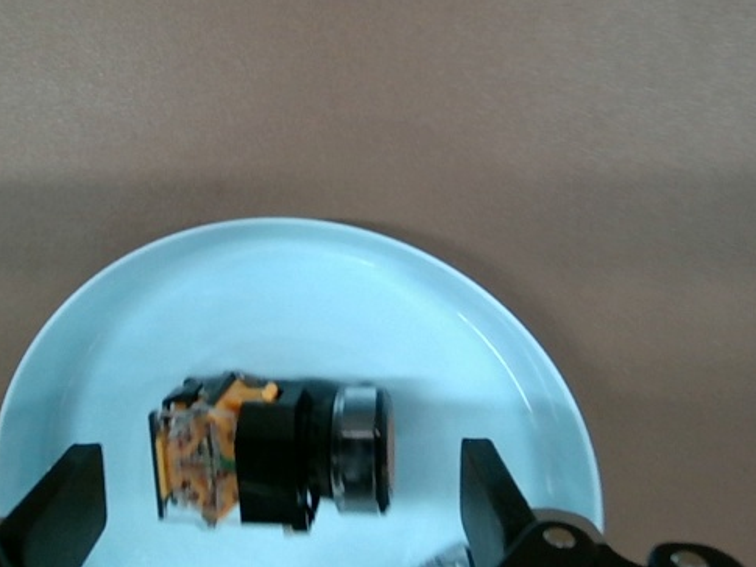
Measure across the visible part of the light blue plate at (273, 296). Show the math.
Actual size ≈ 17.1 cm
Edge pixels: (3, 405), (575, 405)
Size in the image = 575 - 3 = 572 px
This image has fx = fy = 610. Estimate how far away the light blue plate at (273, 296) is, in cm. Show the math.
Distance from the camera = focal length × actual size / size in the image = 610 × 17.1 / 572 = 18.2 cm
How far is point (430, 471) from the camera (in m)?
0.192
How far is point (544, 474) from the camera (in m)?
0.184
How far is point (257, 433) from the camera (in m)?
0.166
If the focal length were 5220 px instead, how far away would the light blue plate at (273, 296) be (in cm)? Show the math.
Distance from the camera = focal length × actual size / size in the image = 5220 × 17.1 / 572 = 156.1 cm
